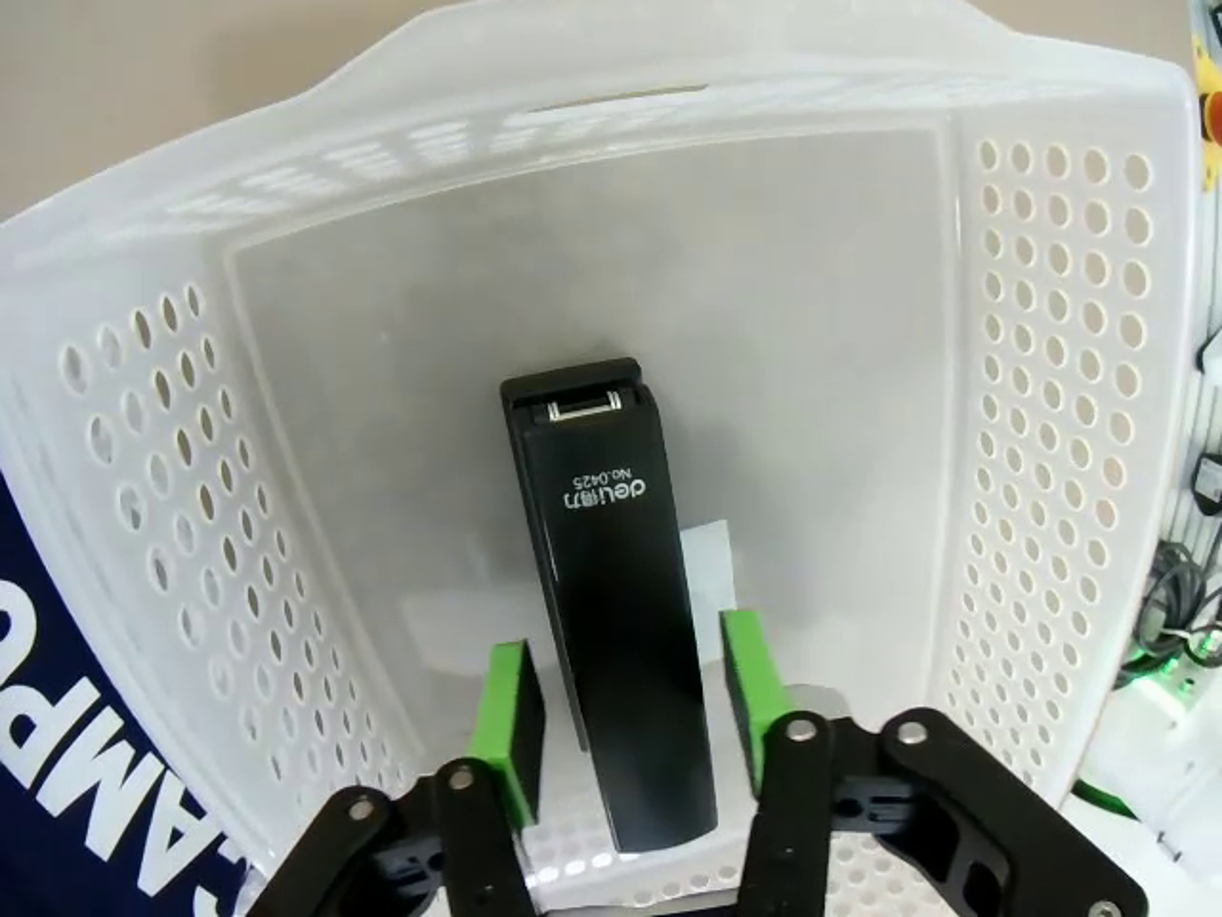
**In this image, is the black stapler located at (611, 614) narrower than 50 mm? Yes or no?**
yes

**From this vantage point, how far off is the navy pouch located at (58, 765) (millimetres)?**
about 131 mm

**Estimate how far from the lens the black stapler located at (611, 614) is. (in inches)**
about 5.9 in

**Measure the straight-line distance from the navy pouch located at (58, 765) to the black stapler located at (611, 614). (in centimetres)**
about 15.4 cm

